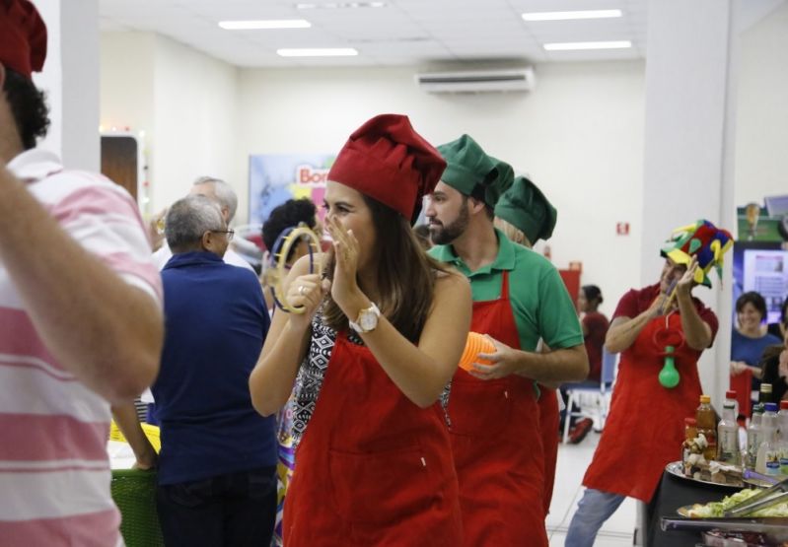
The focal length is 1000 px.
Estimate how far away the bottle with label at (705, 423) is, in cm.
374.0
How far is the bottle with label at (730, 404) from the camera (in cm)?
369.3
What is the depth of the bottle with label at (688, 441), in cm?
369.5
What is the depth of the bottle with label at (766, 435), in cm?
341.8
